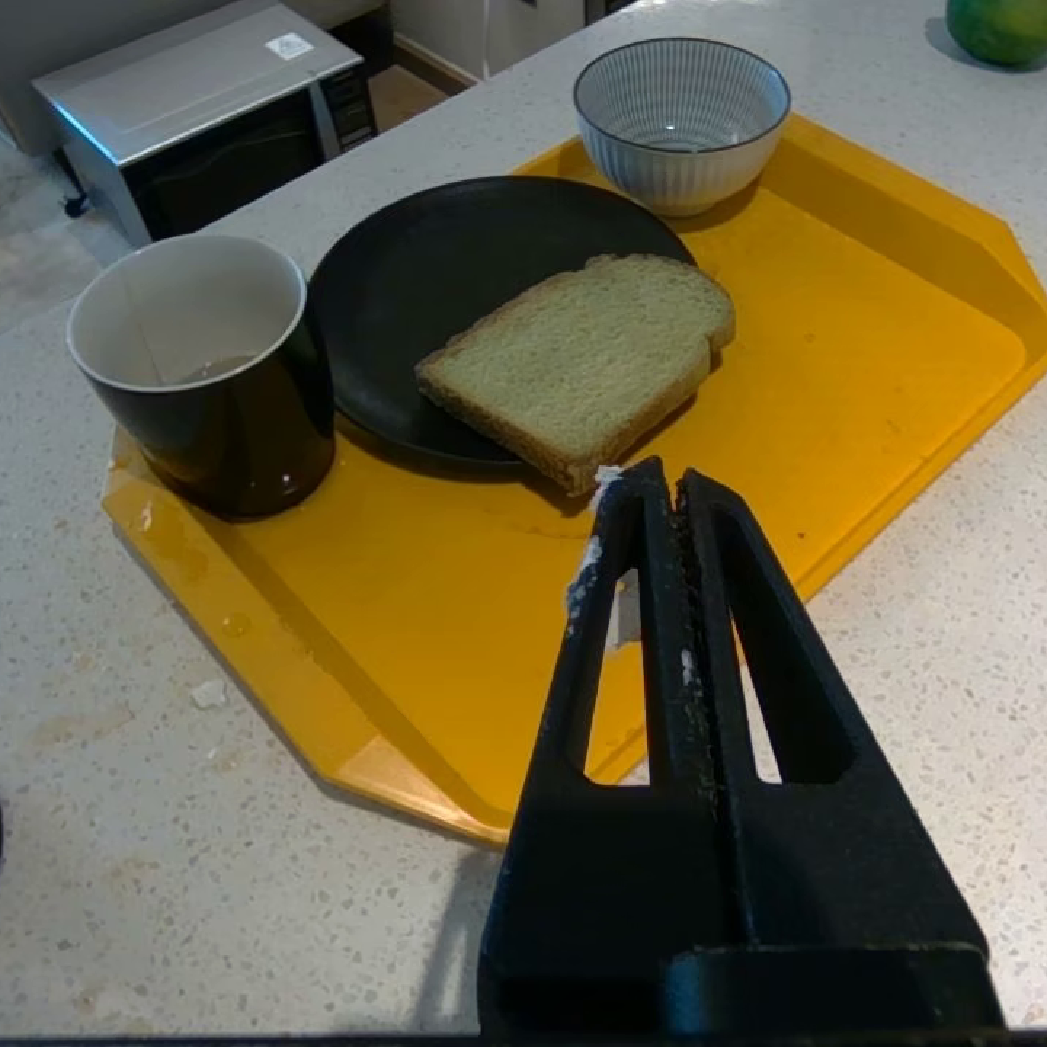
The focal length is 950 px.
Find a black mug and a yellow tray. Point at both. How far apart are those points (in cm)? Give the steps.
Black mug: at (192, 332), depth: about 41.7 cm
Yellow tray: at (372, 601), depth: about 40.1 cm
Gap in the image plane: about 14.5 cm
Depth gap = 41.7 - 40.1 = 1.6 cm
Distance = sqrt(gap in the image plane^2 + depth gap^2) = sqrt(14.5^2 + 1.6^2) = 14.6 cm
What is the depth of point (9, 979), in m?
0.316
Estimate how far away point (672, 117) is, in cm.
55.8
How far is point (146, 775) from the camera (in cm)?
35.8
